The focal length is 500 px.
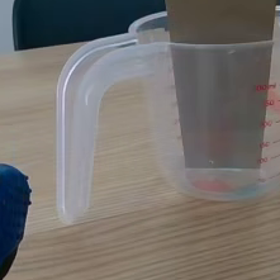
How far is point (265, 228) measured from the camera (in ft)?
0.78

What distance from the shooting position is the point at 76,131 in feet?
0.77

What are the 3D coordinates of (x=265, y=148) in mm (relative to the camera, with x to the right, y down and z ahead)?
(62, 4, 243)

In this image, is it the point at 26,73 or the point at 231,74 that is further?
the point at 26,73

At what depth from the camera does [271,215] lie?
0.25 metres

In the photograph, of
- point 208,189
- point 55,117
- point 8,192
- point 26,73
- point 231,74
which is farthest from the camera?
point 26,73

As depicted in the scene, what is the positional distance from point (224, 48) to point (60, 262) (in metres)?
0.12

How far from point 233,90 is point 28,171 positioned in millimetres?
150

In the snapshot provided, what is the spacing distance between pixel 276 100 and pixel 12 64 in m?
0.39

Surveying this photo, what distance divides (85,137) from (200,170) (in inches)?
2.35

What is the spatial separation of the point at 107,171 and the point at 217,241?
0.10 m

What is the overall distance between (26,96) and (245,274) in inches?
11.66

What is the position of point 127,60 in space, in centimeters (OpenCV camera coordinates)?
(-0.5, -3.6, 23.3)

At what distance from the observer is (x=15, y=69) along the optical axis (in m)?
0.53

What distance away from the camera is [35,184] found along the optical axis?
299mm

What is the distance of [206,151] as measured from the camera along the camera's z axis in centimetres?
24.3

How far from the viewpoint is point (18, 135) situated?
0.37 metres

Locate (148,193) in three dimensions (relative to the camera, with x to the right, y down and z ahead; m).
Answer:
(0.005, 0.030, 0.278)

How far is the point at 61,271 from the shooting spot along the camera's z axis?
221 millimetres

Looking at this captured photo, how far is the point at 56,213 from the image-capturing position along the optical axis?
10.51 inches

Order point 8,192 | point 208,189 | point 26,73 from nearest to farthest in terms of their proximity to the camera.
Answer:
point 8,192, point 208,189, point 26,73

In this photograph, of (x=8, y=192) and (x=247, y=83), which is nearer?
(x=8, y=192)
